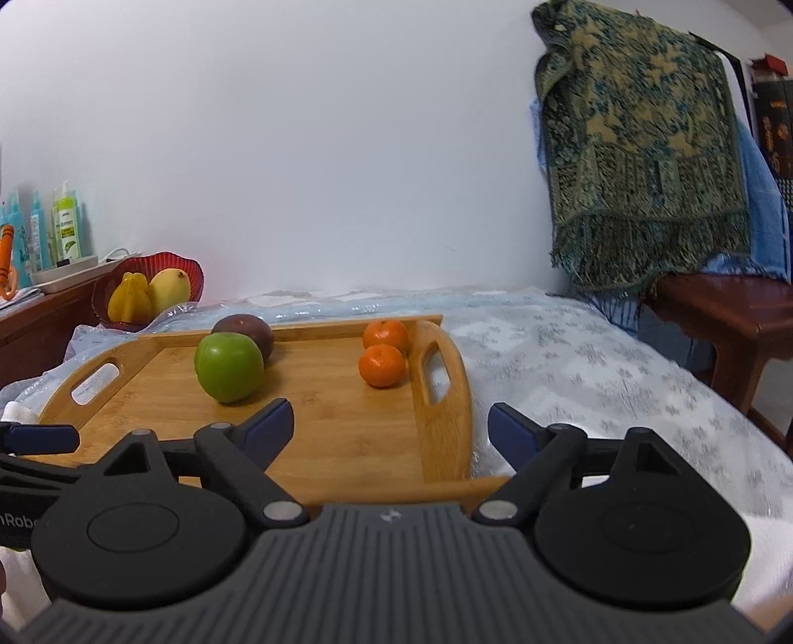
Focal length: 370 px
Is the tangerine at 381,365's center x pixel coordinate greater than the dark purple fruit at 254,325's? yes
If you stood behind the lens, would the green apple be on your right compared to the tangerine at 381,365? no
